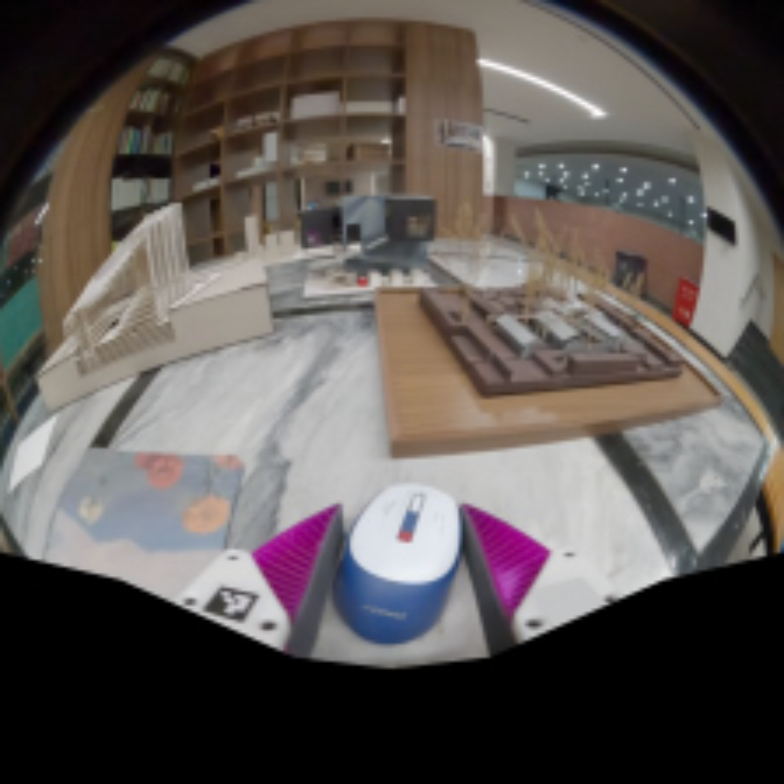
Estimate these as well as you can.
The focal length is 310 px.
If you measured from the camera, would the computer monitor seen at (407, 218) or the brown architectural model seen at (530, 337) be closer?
the brown architectural model
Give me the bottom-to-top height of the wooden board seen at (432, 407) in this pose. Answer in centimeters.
2.1 cm
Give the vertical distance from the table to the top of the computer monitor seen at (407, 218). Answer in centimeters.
20.3 cm
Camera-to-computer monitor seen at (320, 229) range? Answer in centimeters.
63.6 cm
